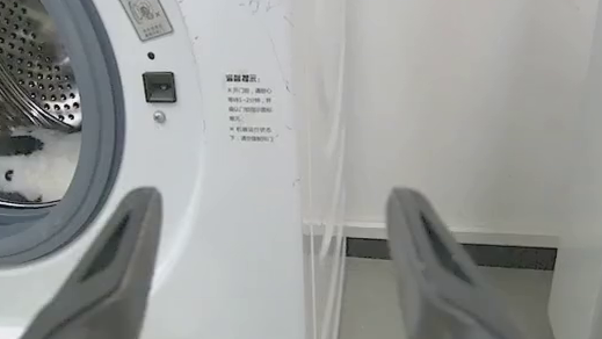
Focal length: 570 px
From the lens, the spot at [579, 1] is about 78.2 cm away.
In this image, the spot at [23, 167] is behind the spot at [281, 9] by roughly 29.1 cm.
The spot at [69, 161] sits 62.0 cm from the camera.
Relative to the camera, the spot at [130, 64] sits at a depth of 39.1 cm.
